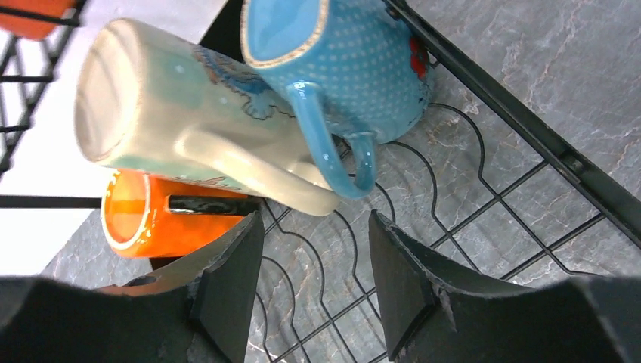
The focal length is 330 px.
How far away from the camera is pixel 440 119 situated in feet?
0.760

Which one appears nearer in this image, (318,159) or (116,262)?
(318,159)

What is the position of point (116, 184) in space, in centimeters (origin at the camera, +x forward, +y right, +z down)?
(25.8, -16.1, 0.1)

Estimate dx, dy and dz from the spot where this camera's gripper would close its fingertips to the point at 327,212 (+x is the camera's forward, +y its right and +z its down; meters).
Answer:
(0.039, 0.007, 0.000)

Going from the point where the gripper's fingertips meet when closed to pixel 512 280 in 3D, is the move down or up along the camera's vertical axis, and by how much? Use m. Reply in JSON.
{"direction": "down", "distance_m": 0.043}

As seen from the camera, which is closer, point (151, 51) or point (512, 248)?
point (151, 51)

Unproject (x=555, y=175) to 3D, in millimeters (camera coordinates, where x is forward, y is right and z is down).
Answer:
(191, 140, -4)

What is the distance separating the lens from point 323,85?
6.09 inches

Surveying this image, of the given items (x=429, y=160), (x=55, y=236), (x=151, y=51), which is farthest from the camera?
(x=55, y=236)

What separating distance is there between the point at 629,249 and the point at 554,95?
94 mm

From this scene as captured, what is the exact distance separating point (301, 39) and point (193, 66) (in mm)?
59

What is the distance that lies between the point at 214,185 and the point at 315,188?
2.74 inches

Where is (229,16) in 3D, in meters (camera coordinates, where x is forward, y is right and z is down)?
(0.274, -0.075, -0.140)

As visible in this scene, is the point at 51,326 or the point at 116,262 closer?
the point at 51,326

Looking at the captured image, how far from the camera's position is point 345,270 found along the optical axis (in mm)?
262

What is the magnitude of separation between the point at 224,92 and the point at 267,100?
0.104 ft

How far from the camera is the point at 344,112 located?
174 mm

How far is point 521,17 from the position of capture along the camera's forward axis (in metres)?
0.209

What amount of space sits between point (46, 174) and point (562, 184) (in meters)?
0.588

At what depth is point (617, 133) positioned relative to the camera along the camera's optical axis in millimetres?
178

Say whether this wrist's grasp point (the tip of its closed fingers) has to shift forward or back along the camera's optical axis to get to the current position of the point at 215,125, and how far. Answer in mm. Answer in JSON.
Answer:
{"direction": "forward", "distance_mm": 24}

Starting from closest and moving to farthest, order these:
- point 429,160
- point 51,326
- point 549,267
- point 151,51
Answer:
point 51,326 < point 151,51 < point 549,267 < point 429,160

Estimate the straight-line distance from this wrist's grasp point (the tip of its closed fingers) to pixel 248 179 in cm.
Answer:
4.5

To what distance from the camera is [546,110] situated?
0.197 m

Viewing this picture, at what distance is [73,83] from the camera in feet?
1.183

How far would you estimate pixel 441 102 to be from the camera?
23.3 centimetres

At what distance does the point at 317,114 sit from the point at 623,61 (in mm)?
174
